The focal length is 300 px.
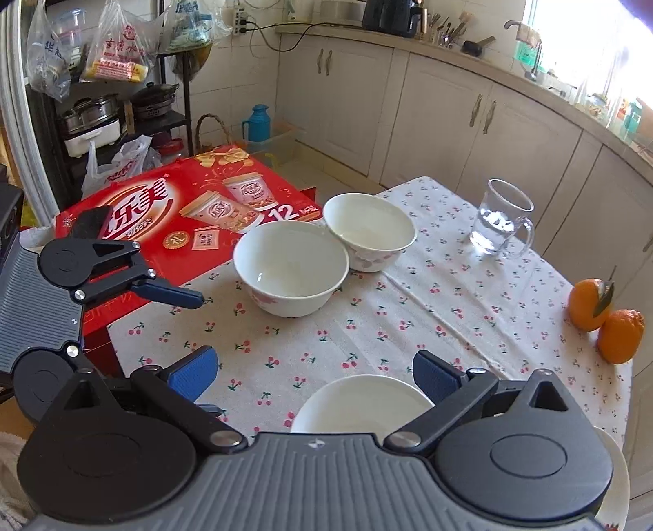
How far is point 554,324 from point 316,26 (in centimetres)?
160.3

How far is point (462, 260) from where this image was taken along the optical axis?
0.40 metres

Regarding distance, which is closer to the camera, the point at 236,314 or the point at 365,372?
the point at 365,372

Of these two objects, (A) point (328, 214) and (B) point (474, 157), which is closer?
(A) point (328, 214)

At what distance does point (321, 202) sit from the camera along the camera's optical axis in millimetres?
1486

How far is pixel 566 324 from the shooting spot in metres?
0.34

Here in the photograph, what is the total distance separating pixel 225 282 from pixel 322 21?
1.66m

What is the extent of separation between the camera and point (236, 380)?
0.25m

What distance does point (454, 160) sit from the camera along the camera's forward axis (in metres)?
1.09

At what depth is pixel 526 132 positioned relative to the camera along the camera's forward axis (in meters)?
0.80

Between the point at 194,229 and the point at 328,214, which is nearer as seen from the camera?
the point at 328,214

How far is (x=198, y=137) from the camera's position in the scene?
1.47 m

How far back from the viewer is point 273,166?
1.39m

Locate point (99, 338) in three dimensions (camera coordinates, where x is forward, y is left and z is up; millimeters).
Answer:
(294, 261, -70)

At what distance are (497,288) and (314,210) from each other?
303 millimetres

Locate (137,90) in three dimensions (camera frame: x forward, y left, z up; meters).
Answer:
(1.038, 0.840, 0.894)

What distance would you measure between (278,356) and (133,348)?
144 mm
